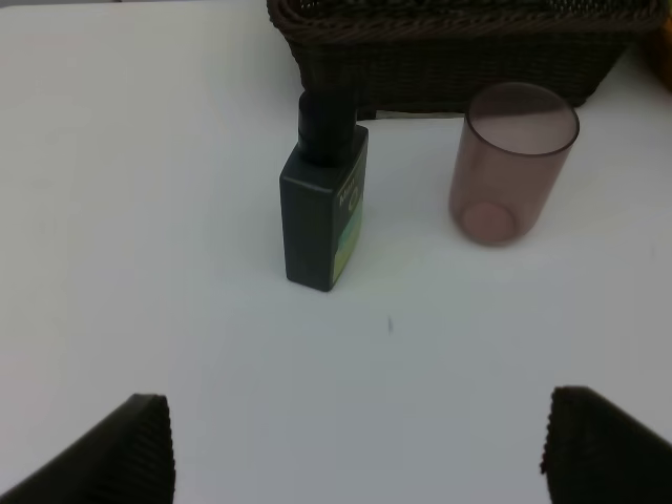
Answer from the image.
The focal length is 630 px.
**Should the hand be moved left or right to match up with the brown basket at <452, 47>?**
My answer: right.

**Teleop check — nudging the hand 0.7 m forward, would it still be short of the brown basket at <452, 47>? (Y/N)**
N.

